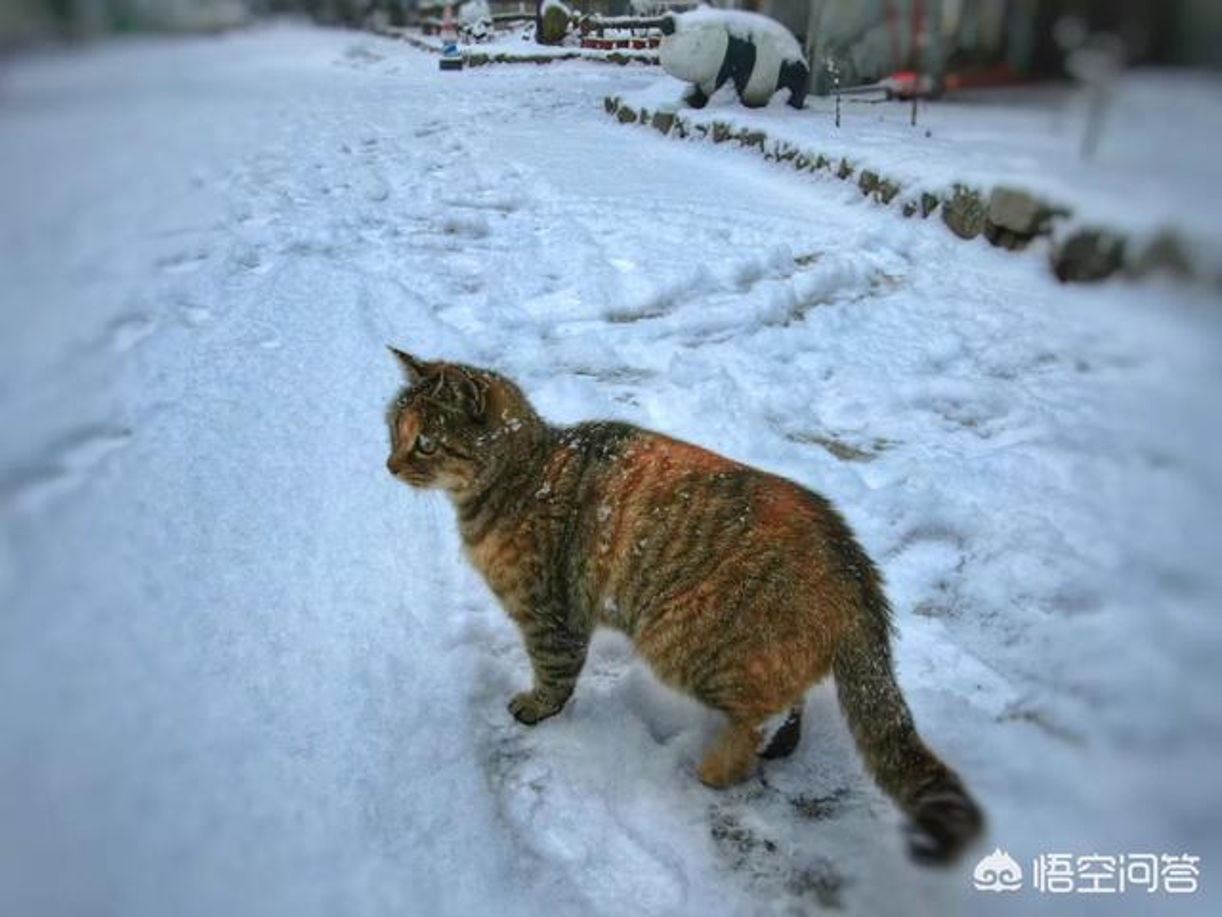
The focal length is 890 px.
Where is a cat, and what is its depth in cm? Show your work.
Position in the image: (673, 577)
Opposite edges: (392, 348), (982, 818)
Apparent size = √((982 - 392)² + (818 - 348)²) = 754 px
Real size ≈ 58.0 cm
Distance from the camera = focal length · real size / apparent size = 890 · 58.0 / 754 = 68.5 cm
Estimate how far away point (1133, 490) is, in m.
0.301
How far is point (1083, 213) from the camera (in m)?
0.315
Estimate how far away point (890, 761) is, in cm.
56.6
